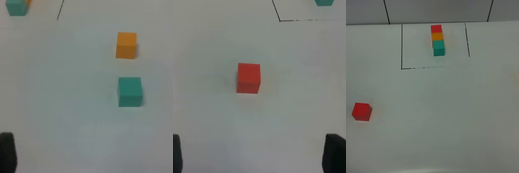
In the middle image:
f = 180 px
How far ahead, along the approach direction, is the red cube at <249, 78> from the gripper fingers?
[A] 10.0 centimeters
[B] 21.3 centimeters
B
